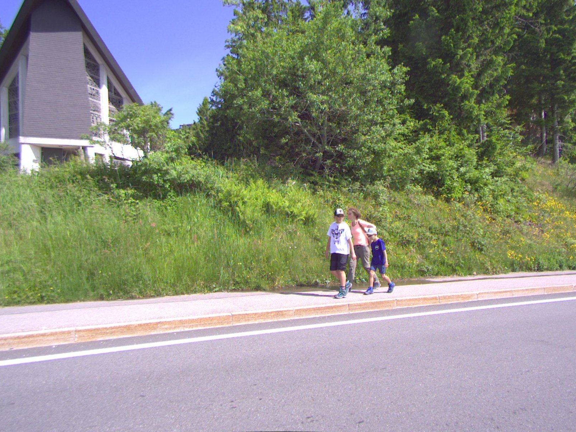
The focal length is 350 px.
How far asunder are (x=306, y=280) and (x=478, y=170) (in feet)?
31.9

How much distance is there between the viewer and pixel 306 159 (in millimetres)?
13105

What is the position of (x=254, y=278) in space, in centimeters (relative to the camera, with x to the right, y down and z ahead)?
(-75, 134, 793)

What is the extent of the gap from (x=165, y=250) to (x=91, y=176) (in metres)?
3.41

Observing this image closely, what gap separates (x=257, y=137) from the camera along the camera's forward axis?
13257mm

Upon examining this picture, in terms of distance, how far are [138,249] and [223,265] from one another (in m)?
1.84

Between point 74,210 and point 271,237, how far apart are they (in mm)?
4710

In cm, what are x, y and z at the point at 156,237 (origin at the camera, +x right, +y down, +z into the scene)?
(-298, 47, 799)

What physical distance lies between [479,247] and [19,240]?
40.1ft

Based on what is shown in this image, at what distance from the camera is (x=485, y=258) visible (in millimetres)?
10560

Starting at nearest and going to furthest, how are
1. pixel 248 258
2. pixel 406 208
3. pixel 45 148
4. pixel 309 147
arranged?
pixel 248 258 < pixel 406 208 < pixel 309 147 < pixel 45 148

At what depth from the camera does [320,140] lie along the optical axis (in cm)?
1307

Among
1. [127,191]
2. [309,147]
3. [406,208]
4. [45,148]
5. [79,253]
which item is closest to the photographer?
[79,253]

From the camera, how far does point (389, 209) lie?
39.3 feet

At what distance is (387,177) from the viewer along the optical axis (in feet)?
42.9

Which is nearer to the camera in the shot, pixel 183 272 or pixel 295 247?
pixel 183 272

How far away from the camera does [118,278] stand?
6815 mm

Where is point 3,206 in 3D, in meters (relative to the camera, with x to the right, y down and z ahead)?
(-6.21, -0.19, 7.65)

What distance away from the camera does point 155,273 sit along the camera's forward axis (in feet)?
23.5

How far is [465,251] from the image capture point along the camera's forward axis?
10.5 m

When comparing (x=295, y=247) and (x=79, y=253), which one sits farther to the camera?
(x=295, y=247)

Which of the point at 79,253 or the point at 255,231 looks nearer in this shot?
the point at 79,253

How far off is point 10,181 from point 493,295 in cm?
1161
